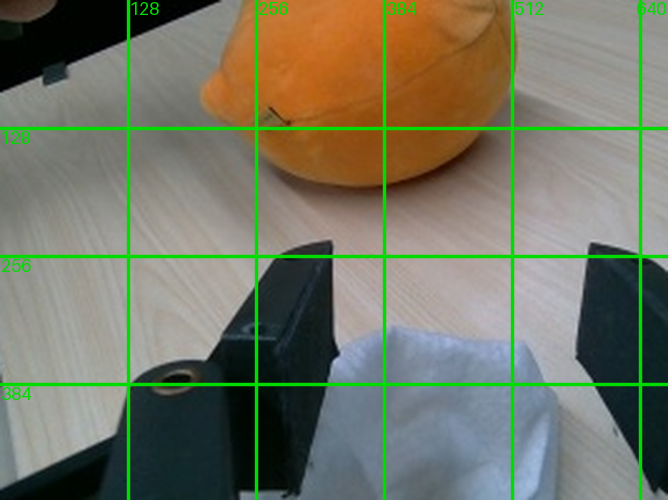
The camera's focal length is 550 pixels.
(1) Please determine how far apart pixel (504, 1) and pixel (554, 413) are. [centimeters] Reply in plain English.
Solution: Best guess: 17.3 cm.
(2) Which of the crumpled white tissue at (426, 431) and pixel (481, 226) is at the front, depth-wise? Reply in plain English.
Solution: The crumpled white tissue at (426, 431) is closer to the camera.
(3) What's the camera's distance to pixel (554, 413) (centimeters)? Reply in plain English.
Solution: It's roughly 15.2 cm from the lens.
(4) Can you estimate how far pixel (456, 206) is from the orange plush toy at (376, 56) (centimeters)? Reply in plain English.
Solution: Just about 7.9 cm.
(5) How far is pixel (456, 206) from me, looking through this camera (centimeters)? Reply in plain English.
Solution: 25.3 cm from the camera.
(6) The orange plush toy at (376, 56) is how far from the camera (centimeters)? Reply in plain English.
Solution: Roughly 21.7 cm.
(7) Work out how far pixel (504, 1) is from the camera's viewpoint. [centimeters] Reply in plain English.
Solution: Its depth is about 22.7 cm.
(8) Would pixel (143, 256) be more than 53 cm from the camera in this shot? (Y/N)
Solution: N.
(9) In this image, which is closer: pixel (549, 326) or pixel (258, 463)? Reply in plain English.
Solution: Pretty sure it's pixel (258, 463).
